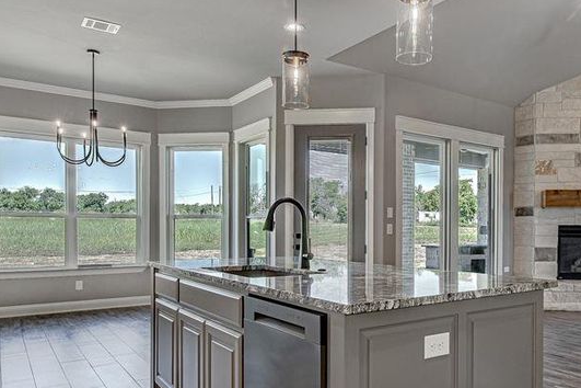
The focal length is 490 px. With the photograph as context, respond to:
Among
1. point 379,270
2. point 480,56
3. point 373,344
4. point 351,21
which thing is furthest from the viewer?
point 480,56

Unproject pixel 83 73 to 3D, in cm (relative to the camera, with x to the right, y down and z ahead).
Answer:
(-230, -134, 619)

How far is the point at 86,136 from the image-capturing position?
6.83m

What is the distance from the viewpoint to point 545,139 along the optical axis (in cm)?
644

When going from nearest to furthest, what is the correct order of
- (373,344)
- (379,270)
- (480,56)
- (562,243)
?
(373,344) → (379,270) → (480,56) → (562,243)

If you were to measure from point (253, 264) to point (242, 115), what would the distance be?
154 inches

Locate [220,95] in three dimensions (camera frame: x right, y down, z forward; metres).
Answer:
(-0.88, -1.27, 6.84)

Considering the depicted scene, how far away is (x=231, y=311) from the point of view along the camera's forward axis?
7.35ft

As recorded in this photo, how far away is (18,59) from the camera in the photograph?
18.9 feet

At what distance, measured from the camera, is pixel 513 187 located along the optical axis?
264 inches

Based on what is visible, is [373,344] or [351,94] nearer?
[373,344]

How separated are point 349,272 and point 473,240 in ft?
14.8

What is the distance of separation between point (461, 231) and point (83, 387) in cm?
463

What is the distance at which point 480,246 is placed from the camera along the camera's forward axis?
6.51m

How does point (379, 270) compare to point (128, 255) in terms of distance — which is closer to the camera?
point (379, 270)

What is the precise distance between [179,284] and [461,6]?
351 cm

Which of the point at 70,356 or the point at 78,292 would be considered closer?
the point at 70,356

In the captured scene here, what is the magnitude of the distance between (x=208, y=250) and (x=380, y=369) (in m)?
5.81

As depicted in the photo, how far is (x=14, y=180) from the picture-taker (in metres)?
6.56

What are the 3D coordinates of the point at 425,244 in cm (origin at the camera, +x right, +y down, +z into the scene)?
(169, 64, 594)

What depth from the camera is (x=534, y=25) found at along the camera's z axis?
5.02 meters

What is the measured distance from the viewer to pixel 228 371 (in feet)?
7.41

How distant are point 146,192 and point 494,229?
4872 millimetres
